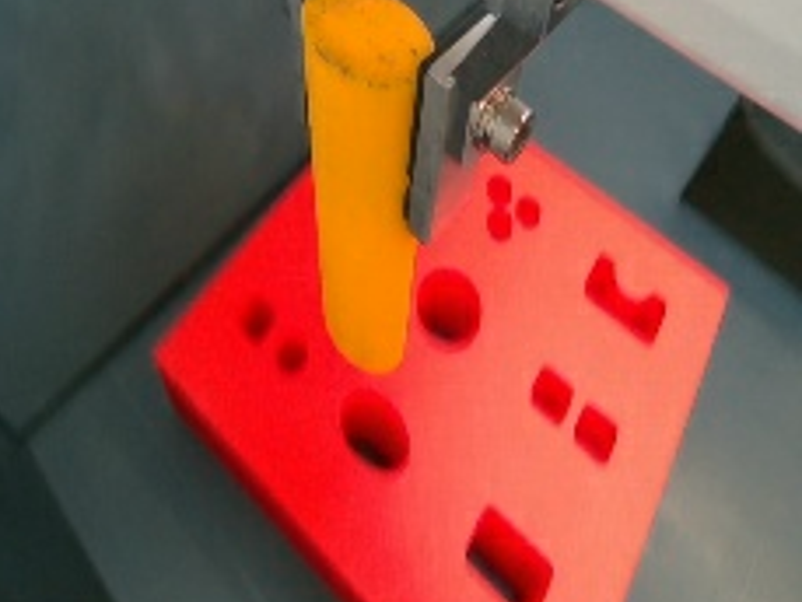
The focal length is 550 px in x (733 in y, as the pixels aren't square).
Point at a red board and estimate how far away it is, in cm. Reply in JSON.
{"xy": [485, 505], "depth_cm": 25.8}
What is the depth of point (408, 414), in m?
0.276
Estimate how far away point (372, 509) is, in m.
0.256
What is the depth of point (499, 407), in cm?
27.9
